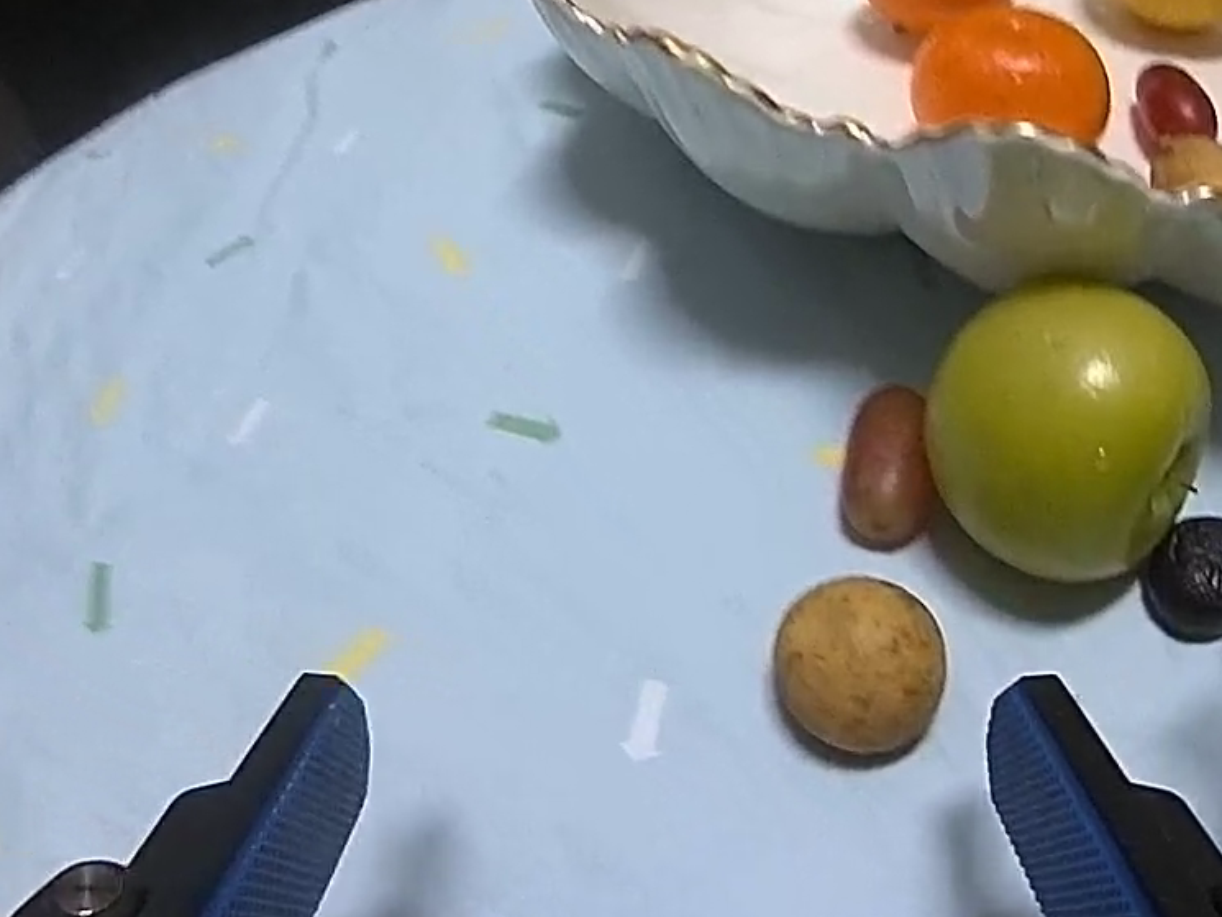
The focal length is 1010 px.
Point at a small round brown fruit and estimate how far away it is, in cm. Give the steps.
Pixel: (857, 653)
Opposite edges: (859, 576), (859, 757)
Size in pixels = 757 - 576 = 181 px
Actual size ≈ 2.7 cm
Distance from the camera = focal length · actual size / size in pixels = 1010 · 2.7 / 181 = 15.1 cm
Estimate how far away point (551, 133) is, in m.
0.27
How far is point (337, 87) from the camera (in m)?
0.31
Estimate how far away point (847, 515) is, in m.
0.17
